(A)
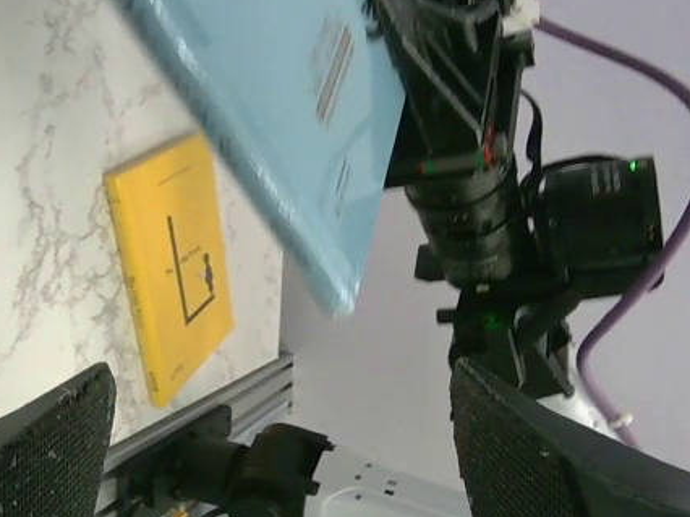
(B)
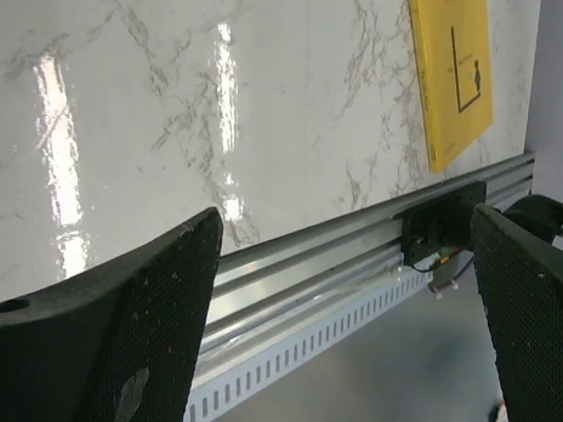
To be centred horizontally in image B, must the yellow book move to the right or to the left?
Left.
